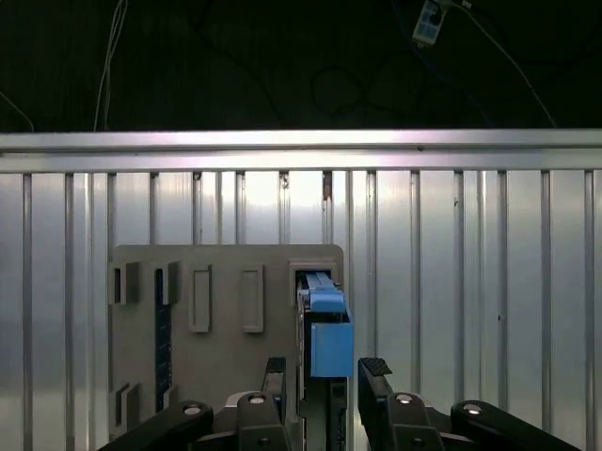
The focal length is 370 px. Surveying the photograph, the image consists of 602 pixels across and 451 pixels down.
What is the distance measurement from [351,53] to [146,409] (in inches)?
45.21

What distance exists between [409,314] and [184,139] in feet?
0.854

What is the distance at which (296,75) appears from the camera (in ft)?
3.853

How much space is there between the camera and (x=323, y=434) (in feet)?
0.606

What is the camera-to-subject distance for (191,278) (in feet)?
1.059

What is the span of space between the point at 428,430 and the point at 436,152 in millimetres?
288

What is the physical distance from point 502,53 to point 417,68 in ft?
0.907

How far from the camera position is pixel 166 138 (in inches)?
13.43

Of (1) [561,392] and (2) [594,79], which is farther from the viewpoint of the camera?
(2) [594,79]

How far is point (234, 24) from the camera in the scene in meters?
1.183

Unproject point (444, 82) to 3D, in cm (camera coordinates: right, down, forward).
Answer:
(45.8, -47.0, 116.7)

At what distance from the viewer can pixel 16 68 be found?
1209 millimetres

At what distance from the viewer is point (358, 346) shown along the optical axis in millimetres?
339

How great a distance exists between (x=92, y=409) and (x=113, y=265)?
0.471 feet

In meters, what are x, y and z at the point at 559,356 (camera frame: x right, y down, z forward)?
(0.238, 0.115, 0.337)

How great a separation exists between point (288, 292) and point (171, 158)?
0.536 feet

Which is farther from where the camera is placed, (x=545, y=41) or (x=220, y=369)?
(x=545, y=41)

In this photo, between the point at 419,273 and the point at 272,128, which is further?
the point at 272,128

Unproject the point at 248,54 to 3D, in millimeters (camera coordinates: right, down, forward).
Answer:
(-161, -564, 1180)

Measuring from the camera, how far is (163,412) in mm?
106

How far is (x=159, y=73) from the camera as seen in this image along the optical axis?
118.8cm
